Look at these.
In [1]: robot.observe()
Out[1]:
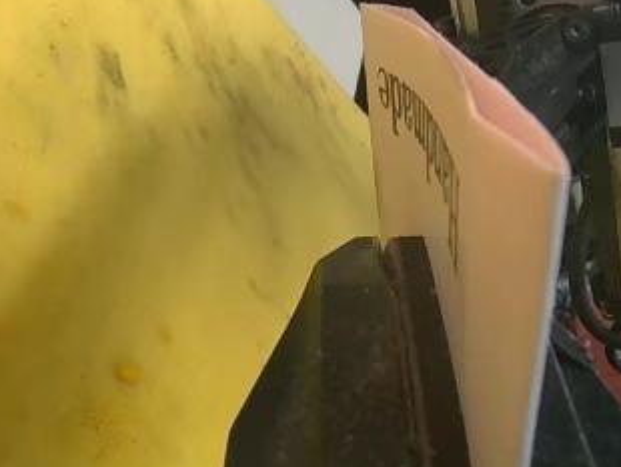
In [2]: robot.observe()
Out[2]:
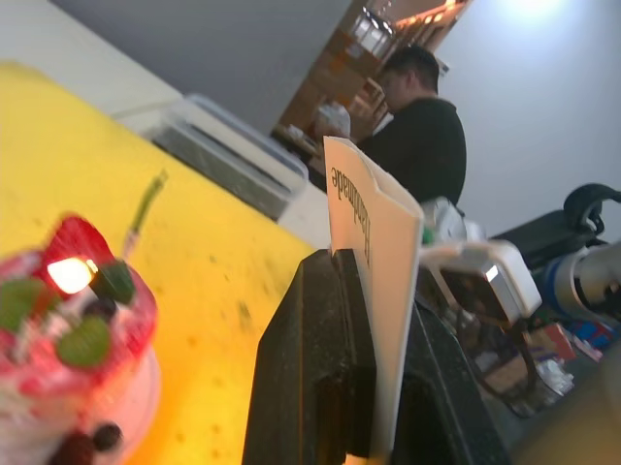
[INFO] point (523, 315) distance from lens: 23.7 cm
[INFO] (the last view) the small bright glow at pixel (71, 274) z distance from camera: 17.3 cm
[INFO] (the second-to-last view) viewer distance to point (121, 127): 23.2 cm
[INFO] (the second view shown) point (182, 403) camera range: 24.5 cm
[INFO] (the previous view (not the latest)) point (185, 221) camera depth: 23.5 cm
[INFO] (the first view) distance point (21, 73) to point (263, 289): 9.6 cm
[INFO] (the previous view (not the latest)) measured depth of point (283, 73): 36.2 cm
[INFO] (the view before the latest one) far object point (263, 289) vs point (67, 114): Point (263, 289)
